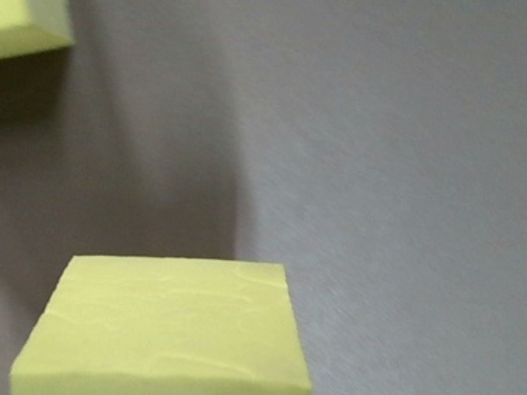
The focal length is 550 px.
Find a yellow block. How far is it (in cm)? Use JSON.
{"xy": [161, 385], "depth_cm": 10.6}
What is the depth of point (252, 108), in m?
0.191
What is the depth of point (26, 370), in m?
0.107
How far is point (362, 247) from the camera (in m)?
0.203
